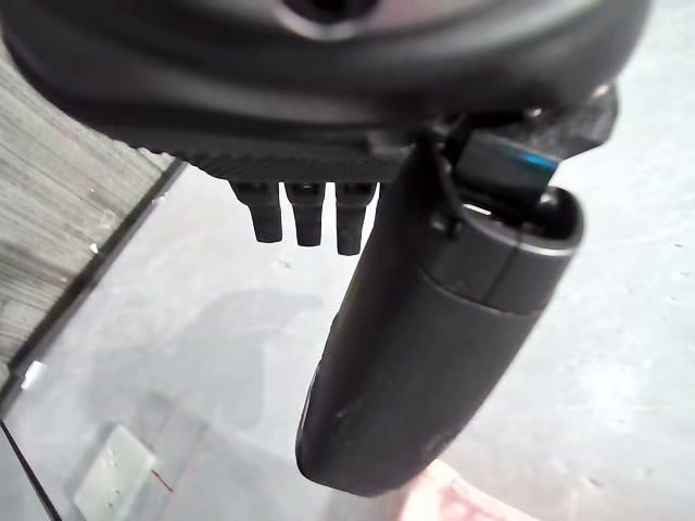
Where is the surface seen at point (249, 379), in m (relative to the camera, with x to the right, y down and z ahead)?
(-0.105, 0.114, 0.350)

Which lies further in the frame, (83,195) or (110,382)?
(83,195)

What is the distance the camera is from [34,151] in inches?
20.42

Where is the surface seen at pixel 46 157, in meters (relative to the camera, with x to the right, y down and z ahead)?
(-0.496, -0.191, 0.533)

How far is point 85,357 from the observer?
498mm

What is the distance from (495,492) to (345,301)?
8.72 inches

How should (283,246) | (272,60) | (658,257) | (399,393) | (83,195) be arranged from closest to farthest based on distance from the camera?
(272,60)
(399,393)
(658,257)
(283,246)
(83,195)

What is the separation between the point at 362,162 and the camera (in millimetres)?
72

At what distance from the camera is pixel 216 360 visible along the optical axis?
0.38 metres

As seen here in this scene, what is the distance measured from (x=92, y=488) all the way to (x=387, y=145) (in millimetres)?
496

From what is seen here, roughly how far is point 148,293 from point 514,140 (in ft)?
1.90

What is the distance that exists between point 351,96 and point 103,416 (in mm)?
520

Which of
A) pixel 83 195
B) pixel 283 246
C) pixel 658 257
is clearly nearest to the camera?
pixel 658 257

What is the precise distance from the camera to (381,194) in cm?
6.8

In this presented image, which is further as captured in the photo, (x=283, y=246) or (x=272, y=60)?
(x=283, y=246)

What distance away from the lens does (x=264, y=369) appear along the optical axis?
348 mm

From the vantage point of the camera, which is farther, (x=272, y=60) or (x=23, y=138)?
(x=23, y=138)

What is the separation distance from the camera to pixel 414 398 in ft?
0.23

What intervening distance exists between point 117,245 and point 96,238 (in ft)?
0.12

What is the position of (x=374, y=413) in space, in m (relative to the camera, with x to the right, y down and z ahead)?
(0.006, 0.033, 0.077)

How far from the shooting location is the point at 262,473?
0.29 metres

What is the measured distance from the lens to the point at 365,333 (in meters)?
0.07
